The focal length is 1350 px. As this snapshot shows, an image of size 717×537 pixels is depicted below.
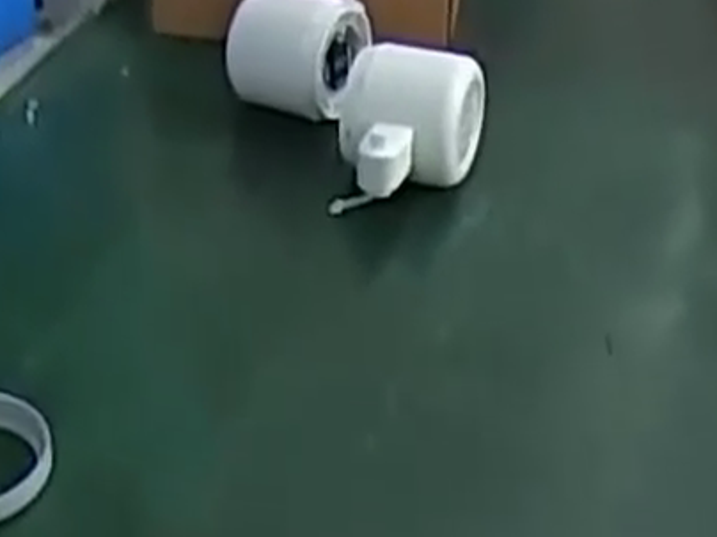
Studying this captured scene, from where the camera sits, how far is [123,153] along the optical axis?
0.70 m

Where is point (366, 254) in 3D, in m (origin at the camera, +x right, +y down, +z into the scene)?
(0.004, -0.006, 0.565)

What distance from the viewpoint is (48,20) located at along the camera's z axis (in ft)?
2.51

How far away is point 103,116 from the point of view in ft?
2.32

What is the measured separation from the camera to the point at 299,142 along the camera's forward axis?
0.67 metres

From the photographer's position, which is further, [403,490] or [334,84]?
[334,84]

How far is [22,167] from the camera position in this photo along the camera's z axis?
0.67m

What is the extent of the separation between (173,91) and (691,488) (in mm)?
386

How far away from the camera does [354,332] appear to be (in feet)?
1.70

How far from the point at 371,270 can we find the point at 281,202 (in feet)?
0.30

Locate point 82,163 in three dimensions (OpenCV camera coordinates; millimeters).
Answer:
(-139, -53, 687)

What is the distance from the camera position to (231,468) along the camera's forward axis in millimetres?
463

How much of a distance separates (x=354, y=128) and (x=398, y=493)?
0.19 m

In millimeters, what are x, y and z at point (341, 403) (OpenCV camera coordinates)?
(-6, 48, 480)

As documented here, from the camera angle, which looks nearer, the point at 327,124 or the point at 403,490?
the point at 403,490

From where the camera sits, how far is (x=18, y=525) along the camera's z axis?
43.5cm

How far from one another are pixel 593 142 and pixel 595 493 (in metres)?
0.23

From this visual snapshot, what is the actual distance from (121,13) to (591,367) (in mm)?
375

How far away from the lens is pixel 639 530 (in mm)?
462

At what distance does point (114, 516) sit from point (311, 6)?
29.9 centimetres
